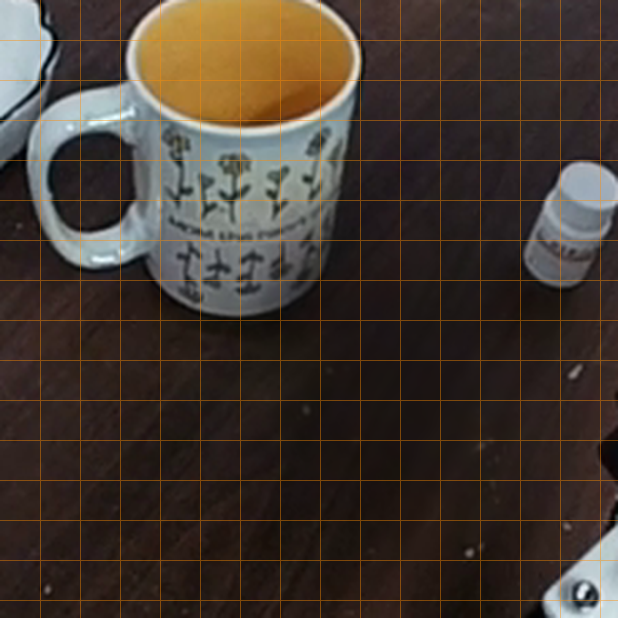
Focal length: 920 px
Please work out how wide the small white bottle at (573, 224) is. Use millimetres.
34

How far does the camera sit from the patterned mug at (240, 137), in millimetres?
302

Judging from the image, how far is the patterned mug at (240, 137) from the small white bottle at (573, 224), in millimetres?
169

